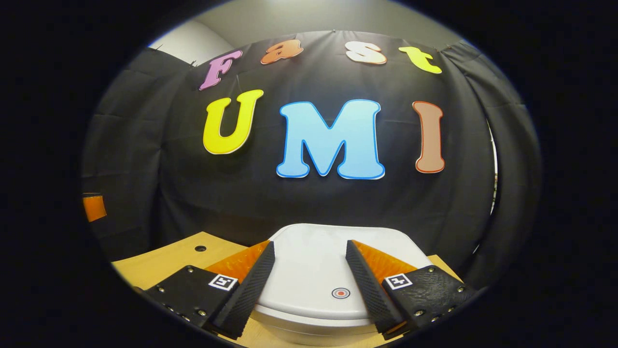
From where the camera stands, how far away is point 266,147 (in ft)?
1.667

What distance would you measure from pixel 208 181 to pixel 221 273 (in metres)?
0.627

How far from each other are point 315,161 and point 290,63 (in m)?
0.535

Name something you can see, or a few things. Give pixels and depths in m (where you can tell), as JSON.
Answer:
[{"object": "wooden desk", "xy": [169, 258]}, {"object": "white desktop bin", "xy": [314, 275], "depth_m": 0.114}]

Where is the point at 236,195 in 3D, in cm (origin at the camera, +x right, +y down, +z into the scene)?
(-28.8, 7.6, 54.2)

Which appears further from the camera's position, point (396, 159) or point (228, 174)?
point (228, 174)

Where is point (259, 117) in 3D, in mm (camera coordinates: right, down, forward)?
(-190, -260, 510)

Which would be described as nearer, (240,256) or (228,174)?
(240,256)

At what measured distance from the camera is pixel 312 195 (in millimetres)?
488

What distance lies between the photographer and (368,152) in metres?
0.435

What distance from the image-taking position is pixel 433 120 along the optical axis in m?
0.388

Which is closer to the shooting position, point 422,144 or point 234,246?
point 422,144

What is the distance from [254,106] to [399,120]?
534 millimetres

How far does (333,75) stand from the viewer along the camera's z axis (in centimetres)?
45.9

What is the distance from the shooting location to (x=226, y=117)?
0.537 meters

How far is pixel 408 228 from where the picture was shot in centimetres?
44.7

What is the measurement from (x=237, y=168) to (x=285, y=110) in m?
0.300

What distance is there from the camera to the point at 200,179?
570 mm
